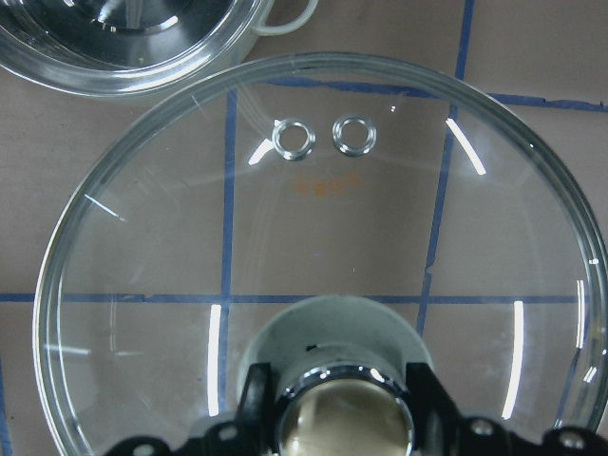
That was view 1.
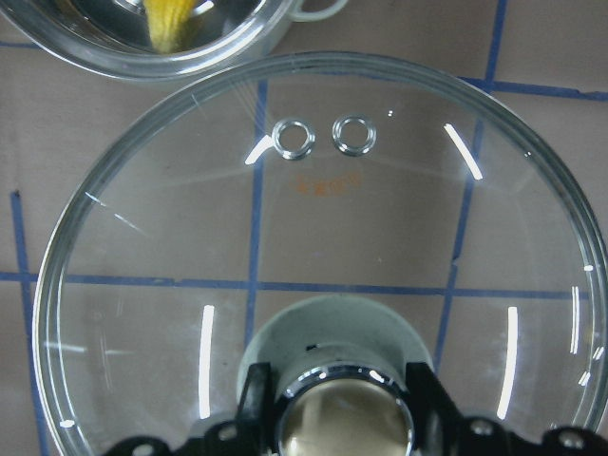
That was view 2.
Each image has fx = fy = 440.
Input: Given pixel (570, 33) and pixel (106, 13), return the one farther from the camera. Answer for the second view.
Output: Pixel (570, 33).
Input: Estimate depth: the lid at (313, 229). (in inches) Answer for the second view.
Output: 19.4 in.
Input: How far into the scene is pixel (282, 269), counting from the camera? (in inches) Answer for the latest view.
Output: 19.8 in.
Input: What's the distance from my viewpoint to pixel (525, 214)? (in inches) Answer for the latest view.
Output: 19.7 in.
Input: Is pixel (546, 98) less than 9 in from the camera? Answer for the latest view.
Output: No.
